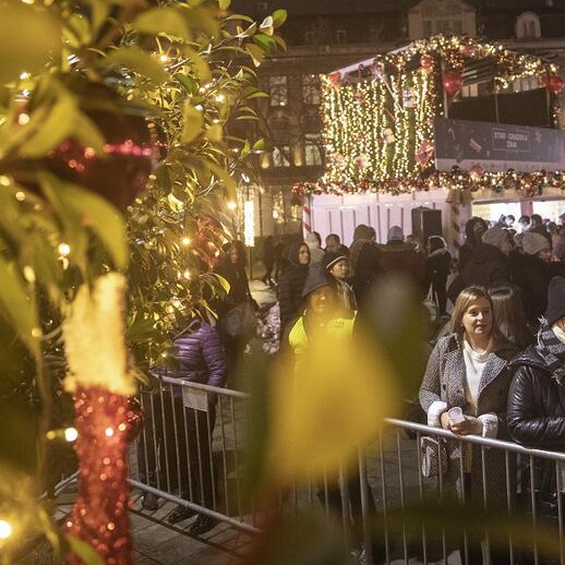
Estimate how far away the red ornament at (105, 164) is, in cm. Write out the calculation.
Edge pixels: (57, 145), (142, 191)
Real span ≈ 11.6 cm
Span in pixels = √((142 − 57)² + (191 − 145)²) = 97 px
Focal length ≈ 810 px
Depth = focal length × real span ÷ span in pixels = 810 × 11.6 ÷ 97 = 96.9 cm
